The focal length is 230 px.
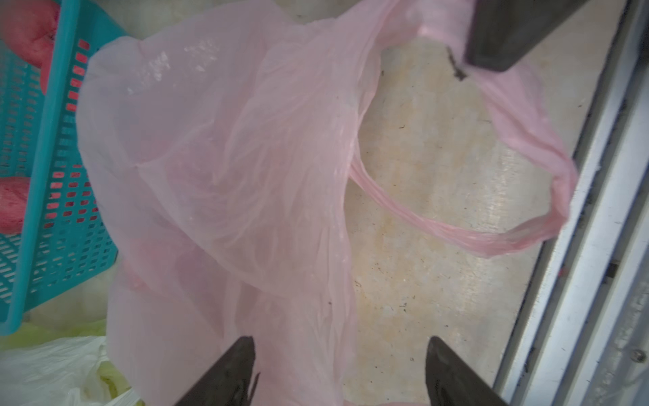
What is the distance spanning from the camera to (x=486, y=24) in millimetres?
62

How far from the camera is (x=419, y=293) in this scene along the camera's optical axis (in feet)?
0.730

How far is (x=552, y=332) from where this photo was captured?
0.652 feet

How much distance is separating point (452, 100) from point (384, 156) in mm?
74

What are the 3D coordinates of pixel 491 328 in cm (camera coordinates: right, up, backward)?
(14.8, -9.9, -21.0)

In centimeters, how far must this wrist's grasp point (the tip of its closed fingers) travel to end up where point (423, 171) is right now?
17.1

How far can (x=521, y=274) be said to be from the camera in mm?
202

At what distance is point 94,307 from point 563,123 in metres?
0.594

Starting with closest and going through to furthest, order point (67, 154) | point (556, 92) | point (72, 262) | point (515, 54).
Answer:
point (515, 54)
point (556, 92)
point (67, 154)
point (72, 262)

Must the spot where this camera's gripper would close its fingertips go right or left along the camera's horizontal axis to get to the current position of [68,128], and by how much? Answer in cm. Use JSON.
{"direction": "left", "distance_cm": 24.3}

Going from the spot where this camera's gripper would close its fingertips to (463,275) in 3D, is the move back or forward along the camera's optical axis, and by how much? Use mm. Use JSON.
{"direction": "forward", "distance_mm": 117}

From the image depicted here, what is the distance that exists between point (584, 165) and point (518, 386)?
7.49 inches

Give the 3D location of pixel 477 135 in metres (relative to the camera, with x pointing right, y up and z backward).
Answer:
(0.130, 0.064, -0.201)

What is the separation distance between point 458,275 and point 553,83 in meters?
0.169

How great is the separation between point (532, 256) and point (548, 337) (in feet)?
0.225

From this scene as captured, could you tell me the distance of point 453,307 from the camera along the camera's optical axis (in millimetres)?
216

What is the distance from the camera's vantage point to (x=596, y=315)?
191mm

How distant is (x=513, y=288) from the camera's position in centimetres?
20.4

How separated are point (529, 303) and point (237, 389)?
244 mm

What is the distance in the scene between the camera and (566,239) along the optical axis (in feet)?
0.628

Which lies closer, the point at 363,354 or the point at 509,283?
the point at 509,283

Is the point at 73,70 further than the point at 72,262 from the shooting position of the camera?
No

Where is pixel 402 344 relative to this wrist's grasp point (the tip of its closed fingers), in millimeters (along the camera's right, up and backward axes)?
(71, -73, -134)

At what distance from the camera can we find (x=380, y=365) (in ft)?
0.775

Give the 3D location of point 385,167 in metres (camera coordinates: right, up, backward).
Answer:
(0.052, 0.042, -0.221)

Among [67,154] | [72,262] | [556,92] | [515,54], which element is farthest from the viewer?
[72,262]
